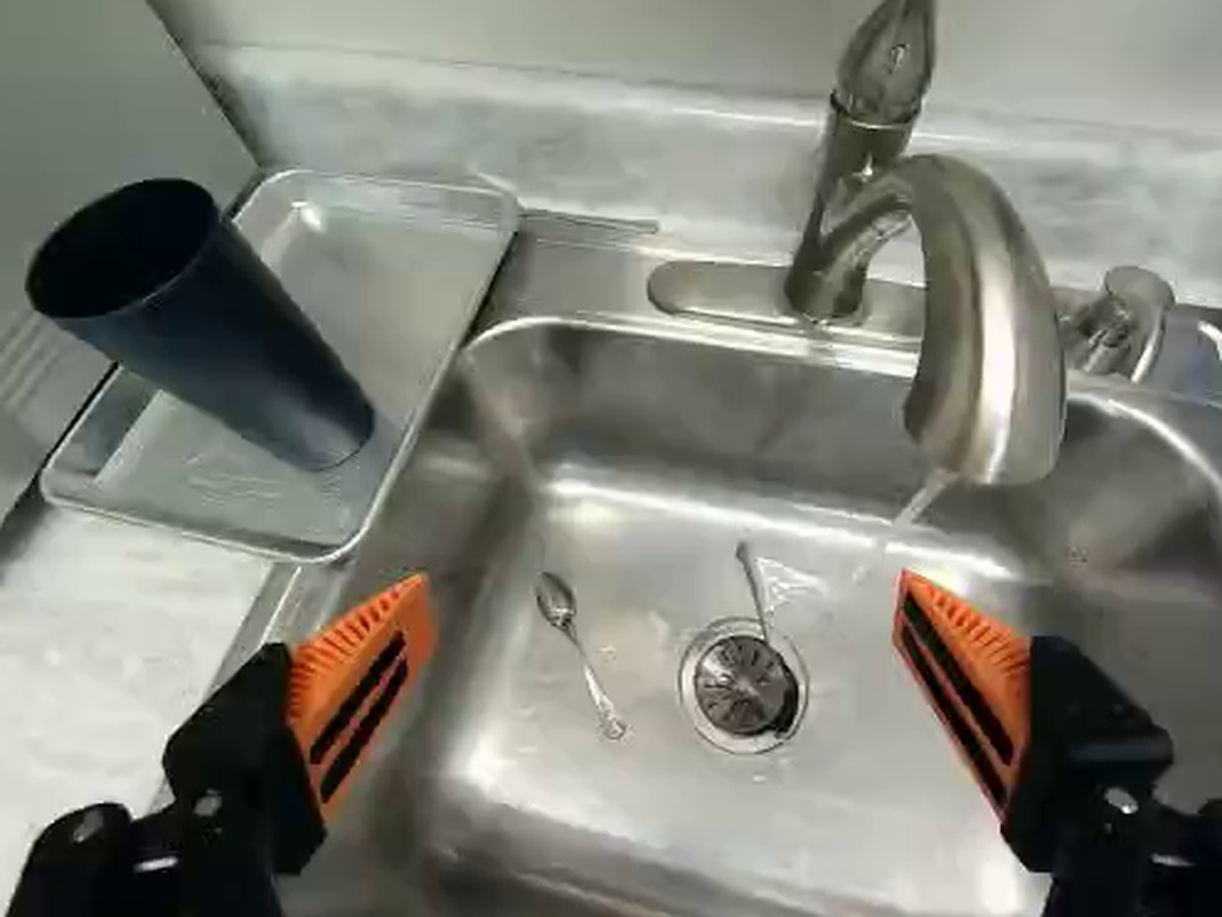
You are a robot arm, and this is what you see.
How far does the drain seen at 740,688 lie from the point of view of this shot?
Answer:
It's 53cm away.
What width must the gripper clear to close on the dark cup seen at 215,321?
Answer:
Around 8cm across.
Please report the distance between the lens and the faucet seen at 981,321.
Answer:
20cm or so.
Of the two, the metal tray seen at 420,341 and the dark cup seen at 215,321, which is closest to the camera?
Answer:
The dark cup is closer to the camera.
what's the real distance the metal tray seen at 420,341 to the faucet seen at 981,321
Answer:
I'd say 38cm.
